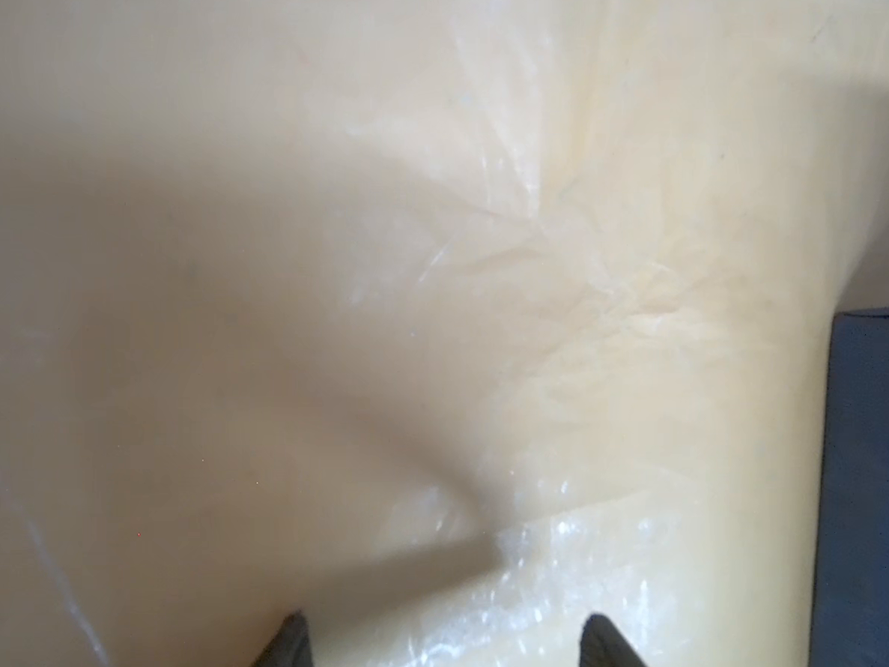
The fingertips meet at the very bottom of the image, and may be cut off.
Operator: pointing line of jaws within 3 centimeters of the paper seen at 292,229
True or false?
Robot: False.
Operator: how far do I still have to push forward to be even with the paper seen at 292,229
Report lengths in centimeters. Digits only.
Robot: 2.5
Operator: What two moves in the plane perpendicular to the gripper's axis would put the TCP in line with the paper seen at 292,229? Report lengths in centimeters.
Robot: left 2.8; up 6.7
